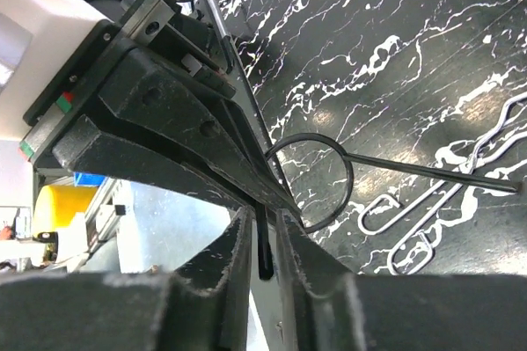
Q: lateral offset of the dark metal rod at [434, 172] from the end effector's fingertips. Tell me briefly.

Roughly 151mm right for the dark metal rod at [434, 172].

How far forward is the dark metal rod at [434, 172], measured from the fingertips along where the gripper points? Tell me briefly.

Something like 116mm.

